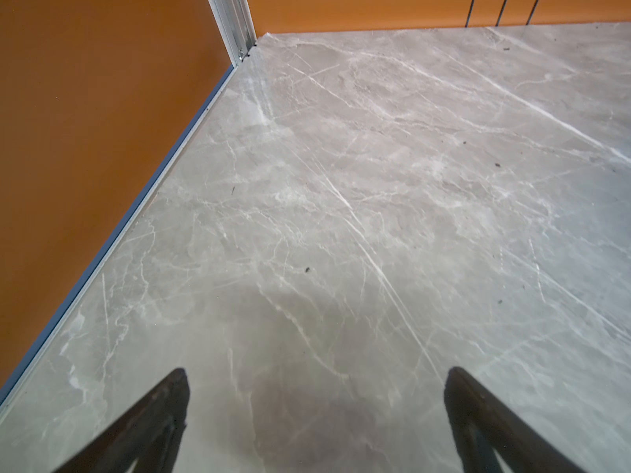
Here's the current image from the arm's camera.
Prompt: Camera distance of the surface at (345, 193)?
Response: Its depth is about 22.4 cm.

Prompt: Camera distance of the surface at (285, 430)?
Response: Its depth is about 14.7 cm.

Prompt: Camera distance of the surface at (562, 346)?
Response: Its depth is about 14.5 cm.

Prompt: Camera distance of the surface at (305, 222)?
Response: Its depth is about 21.6 cm.

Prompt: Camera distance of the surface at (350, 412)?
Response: Its depth is about 14.6 cm.

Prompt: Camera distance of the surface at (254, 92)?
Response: Its depth is about 32.6 cm.

